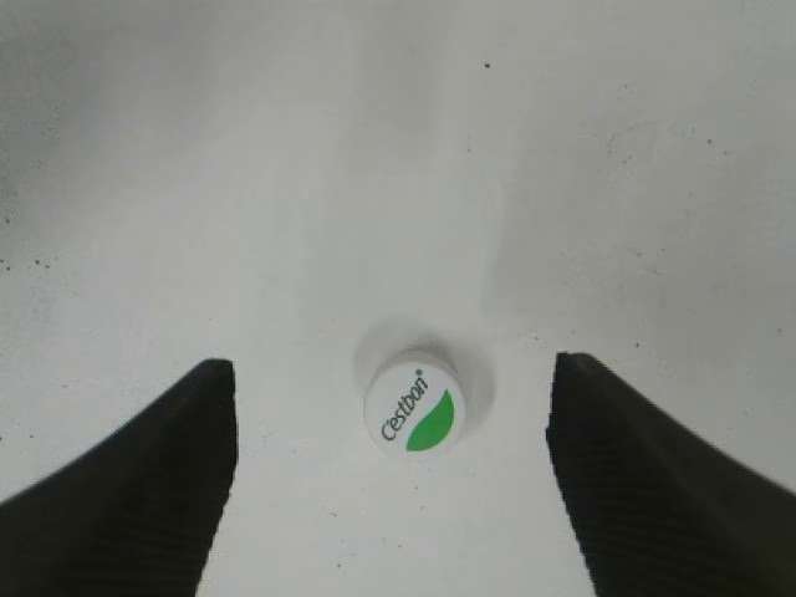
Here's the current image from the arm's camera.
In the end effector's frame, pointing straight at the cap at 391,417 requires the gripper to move down.
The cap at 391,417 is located 0.057 m from the end effector's fingertips.
